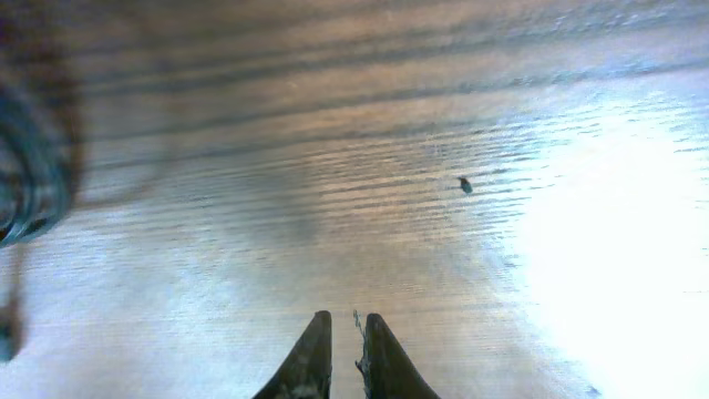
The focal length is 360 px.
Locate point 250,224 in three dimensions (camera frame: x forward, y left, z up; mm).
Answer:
(117, 33, -9)

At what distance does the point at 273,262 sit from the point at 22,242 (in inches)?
3.65

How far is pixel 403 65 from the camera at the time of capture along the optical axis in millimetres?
88

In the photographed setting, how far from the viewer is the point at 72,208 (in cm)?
12.0

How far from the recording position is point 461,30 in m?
0.083

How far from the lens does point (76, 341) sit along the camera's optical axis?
6.26 inches

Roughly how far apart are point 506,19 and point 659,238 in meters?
0.082

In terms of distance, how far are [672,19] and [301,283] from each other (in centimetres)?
12.3

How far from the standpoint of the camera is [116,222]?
0.121 meters

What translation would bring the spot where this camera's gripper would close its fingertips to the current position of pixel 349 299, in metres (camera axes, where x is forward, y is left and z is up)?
(0.036, 0.000, -0.002)

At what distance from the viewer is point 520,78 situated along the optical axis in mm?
87

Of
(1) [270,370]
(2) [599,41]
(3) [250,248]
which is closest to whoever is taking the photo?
(2) [599,41]

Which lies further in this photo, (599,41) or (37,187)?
(37,187)

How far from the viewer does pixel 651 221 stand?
10.4cm

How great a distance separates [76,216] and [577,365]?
0.192m

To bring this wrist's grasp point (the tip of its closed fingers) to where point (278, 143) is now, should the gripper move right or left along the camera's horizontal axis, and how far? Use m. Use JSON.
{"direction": "left", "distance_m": 0.020}

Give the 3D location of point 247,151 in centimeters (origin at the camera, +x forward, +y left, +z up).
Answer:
(10.3, 3.0, 1.3)

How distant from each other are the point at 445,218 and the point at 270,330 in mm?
84

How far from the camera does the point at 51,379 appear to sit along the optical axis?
17.7 cm

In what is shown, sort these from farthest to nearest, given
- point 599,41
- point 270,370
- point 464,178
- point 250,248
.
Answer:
point 270,370
point 250,248
point 464,178
point 599,41

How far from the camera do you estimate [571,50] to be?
0.083 metres

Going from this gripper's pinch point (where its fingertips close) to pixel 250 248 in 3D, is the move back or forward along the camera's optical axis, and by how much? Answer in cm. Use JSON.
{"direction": "forward", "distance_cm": 2.7}

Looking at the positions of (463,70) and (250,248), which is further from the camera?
(250,248)

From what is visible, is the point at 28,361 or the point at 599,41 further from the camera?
the point at 28,361

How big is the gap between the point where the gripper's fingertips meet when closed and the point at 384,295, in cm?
3.5

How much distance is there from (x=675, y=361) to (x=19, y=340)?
27.3cm

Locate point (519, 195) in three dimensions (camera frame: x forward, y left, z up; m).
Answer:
(0.103, -0.048, 0.001)
